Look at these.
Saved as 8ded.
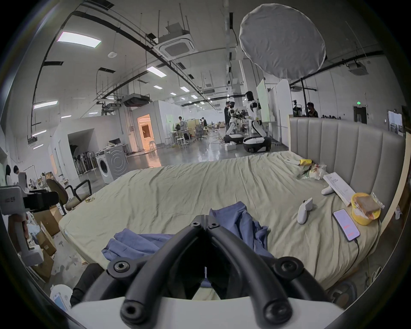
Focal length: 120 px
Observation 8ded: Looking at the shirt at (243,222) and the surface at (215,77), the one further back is the surface at (215,77).
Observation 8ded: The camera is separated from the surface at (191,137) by 6.7 meters.
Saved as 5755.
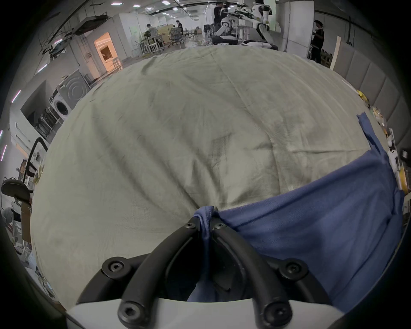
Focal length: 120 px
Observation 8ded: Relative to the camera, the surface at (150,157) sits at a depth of 4.8 meters.
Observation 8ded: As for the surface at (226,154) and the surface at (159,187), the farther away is the surface at (226,154).
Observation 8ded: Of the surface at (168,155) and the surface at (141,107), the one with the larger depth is the surface at (141,107).
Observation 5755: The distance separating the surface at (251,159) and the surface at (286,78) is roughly 0.3 meters.
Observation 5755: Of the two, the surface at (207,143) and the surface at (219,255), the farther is the surface at (207,143).
